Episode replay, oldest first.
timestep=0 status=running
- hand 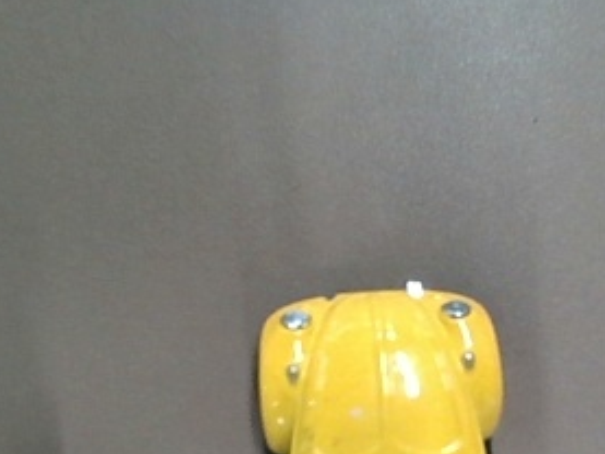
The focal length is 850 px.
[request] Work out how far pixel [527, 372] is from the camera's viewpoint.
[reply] 17.8 cm
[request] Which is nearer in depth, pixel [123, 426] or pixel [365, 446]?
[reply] pixel [365, 446]
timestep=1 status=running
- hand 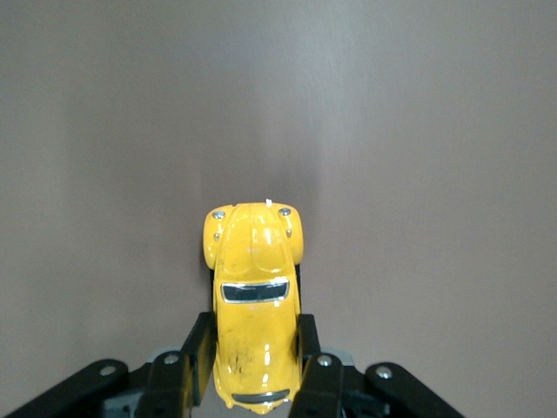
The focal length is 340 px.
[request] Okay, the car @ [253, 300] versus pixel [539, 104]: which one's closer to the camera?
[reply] the car @ [253, 300]
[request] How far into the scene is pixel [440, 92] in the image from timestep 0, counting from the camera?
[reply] 18.3 cm
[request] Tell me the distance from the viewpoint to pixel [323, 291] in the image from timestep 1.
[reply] 20.0 cm
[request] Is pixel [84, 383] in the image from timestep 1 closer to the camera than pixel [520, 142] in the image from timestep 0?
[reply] yep
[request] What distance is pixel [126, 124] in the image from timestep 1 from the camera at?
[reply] 18.8 cm
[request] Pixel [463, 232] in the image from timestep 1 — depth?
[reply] 20.6 cm
